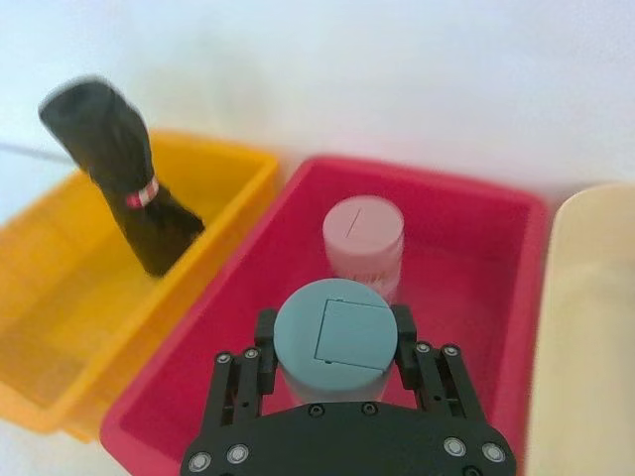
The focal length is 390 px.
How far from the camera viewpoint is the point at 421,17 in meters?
0.229

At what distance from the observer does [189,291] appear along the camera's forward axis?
259 mm

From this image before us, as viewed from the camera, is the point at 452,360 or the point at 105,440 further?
the point at 105,440

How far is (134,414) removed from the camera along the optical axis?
19.2cm

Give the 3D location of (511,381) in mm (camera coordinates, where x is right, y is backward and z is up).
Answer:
(87, -174, -65)

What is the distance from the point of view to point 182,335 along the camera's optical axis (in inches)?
8.50

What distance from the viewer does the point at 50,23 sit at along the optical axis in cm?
34.7

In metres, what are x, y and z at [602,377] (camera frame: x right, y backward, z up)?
(0.178, -0.241, -0.087)

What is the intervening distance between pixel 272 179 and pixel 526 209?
18.8 cm

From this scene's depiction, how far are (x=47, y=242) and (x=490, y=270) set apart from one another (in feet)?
1.210

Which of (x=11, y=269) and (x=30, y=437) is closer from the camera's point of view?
(x=30, y=437)

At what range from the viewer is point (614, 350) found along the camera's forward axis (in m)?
0.251

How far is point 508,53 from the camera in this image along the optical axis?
0.737 feet

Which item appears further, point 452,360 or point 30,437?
point 30,437

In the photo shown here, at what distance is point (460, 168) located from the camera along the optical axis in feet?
0.951

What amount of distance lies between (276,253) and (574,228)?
0.676 ft

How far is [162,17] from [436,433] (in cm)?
33.2

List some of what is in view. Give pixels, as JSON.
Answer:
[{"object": "pink-lidded clear jar", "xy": [364, 239]}, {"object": "blue-lidded jar", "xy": [332, 336]}]
